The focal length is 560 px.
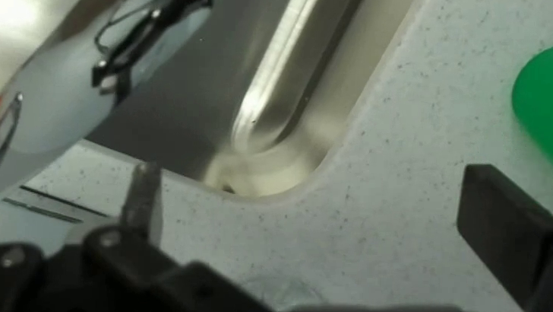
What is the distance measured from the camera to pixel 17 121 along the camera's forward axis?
15.2 centimetres

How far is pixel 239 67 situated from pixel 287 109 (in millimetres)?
52

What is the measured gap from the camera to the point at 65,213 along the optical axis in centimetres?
30.7

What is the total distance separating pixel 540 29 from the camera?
0.30 metres

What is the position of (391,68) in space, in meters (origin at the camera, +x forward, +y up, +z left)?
(0.301, 0.047, -0.059)

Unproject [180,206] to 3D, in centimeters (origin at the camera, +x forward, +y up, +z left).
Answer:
(31.7, -2.9, 5.5)

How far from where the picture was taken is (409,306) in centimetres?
38.0

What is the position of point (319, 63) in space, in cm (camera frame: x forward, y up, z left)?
(41.2, 6.8, -3.1)

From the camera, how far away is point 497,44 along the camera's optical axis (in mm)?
302

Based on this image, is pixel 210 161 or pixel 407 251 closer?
pixel 407 251

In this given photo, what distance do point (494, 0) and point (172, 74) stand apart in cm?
24.4

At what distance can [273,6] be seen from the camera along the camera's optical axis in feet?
1.39

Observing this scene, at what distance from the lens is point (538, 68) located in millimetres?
299

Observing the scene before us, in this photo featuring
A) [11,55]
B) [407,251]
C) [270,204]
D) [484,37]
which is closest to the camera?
[484,37]

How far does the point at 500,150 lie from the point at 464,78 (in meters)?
0.05

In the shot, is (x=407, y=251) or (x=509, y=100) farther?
(x=407, y=251)

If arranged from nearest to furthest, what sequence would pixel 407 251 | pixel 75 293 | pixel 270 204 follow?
pixel 75 293
pixel 270 204
pixel 407 251

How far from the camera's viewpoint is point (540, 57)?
303 millimetres

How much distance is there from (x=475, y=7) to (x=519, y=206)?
0.18 metres

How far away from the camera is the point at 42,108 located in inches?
5.75

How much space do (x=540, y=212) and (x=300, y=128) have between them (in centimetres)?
28.8

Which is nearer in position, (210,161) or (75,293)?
(75,293)
